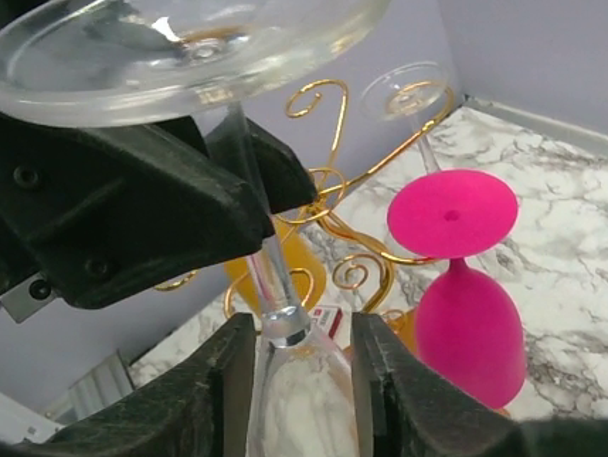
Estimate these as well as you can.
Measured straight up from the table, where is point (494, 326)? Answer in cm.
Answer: About 23.7 centimetres
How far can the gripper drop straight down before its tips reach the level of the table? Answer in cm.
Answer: About 44.5 centimetres
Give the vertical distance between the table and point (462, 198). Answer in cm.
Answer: About 32.6 centimetres
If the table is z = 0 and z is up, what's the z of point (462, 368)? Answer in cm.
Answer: About 21.6 centimetres
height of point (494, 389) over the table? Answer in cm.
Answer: About 18.6 centimetres
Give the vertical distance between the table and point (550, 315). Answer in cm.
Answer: About 0.0 centimetres
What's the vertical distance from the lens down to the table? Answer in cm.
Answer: About 55.2 centimetres
